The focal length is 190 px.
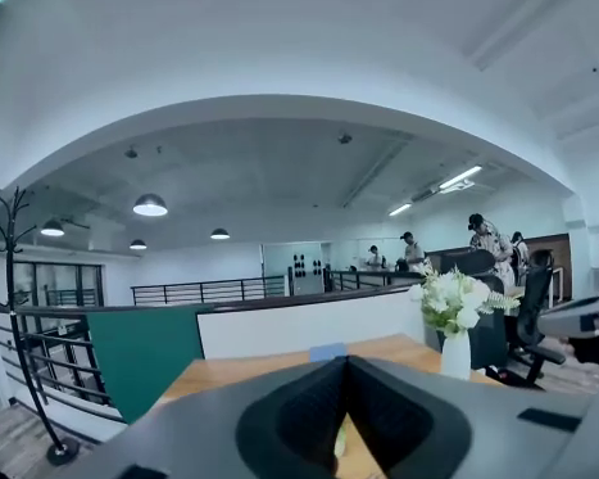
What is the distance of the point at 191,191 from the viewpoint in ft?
14.863

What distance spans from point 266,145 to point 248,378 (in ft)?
11.088

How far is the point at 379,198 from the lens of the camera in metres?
5.112

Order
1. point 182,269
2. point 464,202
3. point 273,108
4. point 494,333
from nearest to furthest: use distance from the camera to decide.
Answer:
point 494,333 → point 273,108 → point 464,202 → point 182,269

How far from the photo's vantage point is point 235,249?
4.978m

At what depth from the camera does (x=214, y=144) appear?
119.92 inches

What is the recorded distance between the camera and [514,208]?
8.059 ft

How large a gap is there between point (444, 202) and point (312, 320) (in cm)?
556.6

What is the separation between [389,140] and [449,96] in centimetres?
195.6

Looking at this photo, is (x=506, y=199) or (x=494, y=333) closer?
(x=494, y=333)

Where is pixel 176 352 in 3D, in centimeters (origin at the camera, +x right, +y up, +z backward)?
(-59.0, -49.3, -75.8)

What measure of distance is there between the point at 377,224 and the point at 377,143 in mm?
2468

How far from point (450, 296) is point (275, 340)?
2.405 feet

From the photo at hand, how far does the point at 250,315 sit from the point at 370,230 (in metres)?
4.767

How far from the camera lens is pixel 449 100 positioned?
3.779 feet

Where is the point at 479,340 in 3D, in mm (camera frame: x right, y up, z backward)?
(924, -529, -650)

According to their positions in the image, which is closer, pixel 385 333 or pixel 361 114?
pixel 385 333

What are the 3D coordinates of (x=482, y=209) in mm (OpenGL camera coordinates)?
(4212, 826, -3263)

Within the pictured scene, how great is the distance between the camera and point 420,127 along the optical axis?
3.890 feet

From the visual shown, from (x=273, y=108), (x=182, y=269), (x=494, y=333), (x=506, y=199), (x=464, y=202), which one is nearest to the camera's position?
(x=494, y=333)

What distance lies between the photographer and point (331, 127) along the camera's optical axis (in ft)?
9.357

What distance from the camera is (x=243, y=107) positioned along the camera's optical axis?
1.115m

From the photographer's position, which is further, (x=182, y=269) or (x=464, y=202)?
(x=182, y=269)
